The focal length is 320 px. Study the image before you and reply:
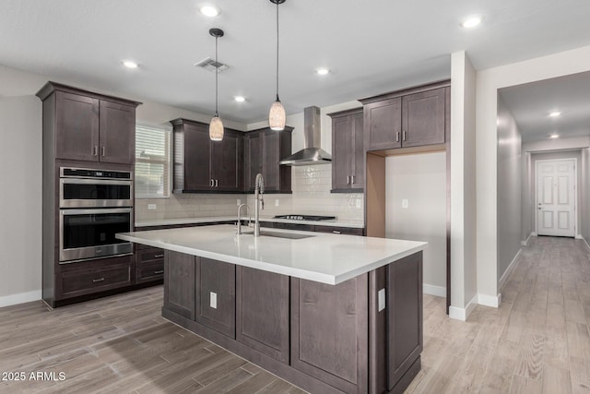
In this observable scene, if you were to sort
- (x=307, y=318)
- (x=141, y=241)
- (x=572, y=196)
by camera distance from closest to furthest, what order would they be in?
(x=307, y=318)
(x=141, y=241)
(x=572, y=196)

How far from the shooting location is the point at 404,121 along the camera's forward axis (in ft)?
11.9

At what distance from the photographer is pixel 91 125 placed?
12.5 feet

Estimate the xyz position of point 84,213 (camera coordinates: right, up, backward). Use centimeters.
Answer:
(-241, -19, -370)

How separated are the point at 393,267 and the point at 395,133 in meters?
2.15

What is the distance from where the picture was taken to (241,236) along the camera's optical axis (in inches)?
109

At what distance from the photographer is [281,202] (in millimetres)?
5906

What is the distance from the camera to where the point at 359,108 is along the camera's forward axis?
434cm

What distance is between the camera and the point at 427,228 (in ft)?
13.8

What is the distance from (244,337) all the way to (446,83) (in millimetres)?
3078

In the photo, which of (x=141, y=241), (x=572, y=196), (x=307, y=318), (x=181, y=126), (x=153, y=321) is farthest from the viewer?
(x=572, y=196)

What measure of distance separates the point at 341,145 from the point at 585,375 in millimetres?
3346

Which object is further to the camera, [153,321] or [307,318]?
[153,321]

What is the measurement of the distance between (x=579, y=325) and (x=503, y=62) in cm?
272

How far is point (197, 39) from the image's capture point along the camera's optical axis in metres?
2.96

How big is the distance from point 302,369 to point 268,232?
53.1 inches

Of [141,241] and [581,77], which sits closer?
[141,241]

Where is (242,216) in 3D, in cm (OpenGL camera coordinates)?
(-99, -37, -613)

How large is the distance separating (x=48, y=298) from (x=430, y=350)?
4.03 metres

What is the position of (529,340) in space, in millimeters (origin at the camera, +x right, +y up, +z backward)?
(1992, -1221, -2742)

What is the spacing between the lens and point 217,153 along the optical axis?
5453mm

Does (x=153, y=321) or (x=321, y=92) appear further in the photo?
(x=321, y=92)

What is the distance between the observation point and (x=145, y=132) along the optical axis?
4922 millimetres
